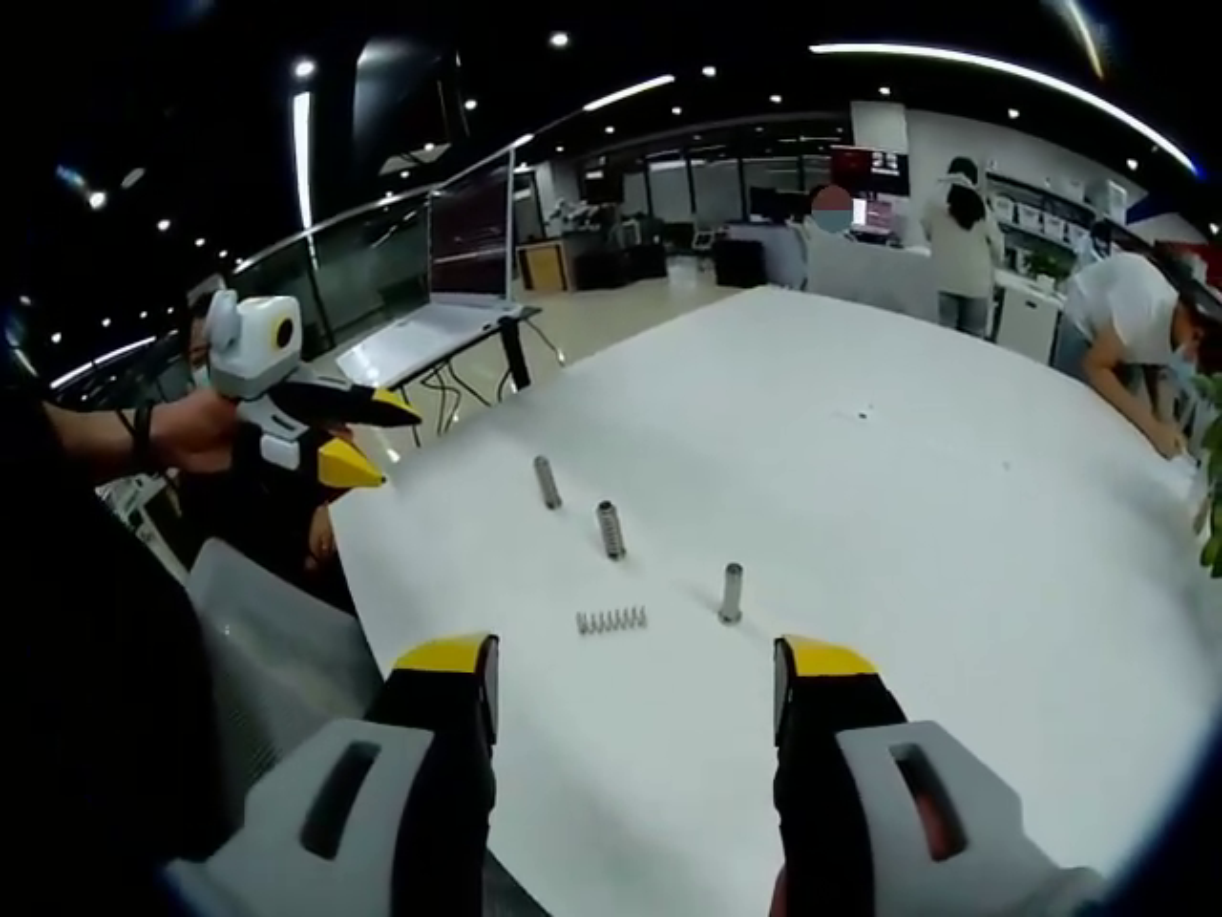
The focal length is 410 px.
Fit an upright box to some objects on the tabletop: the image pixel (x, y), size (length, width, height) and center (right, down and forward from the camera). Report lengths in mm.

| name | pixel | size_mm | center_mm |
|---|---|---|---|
| metal spring | [608, 518] | [16, 8, 54] | [1, 64, 324] |

